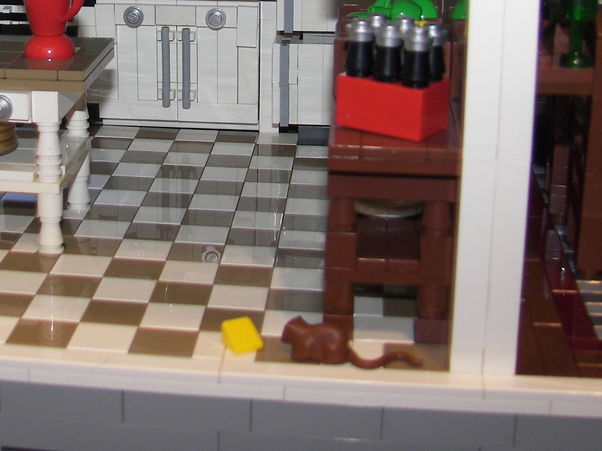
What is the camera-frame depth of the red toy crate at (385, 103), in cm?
32.5
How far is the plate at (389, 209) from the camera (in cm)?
34.1
